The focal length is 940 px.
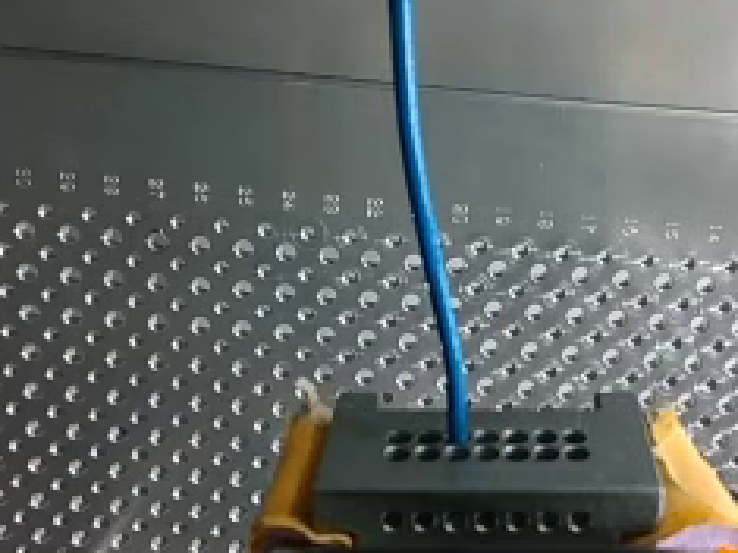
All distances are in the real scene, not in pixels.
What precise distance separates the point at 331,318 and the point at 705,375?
7.27 inches

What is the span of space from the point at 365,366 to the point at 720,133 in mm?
199

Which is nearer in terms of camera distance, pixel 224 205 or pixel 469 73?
pixel 469 73

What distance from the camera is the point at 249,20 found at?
0.424m

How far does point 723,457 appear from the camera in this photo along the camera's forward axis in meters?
0.459

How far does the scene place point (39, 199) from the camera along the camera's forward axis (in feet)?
1.492

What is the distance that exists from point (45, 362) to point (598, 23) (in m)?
0.305

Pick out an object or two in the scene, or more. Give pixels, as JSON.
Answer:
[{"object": "connector", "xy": [488, 479]}]

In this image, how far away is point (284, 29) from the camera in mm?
423

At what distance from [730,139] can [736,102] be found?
0.017 meters

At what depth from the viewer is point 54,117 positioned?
1.456ft

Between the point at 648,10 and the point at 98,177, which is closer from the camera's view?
the point at 648,10

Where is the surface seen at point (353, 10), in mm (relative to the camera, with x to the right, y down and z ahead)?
(-6, -115, 418)

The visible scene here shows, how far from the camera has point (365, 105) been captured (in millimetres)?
429

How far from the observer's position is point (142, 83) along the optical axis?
43.6 cm

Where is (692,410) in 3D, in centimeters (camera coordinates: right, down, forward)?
(16.0, 6.6, 45.3)

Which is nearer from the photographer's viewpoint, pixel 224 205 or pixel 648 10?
pixel 648 10

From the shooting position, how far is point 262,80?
431mm
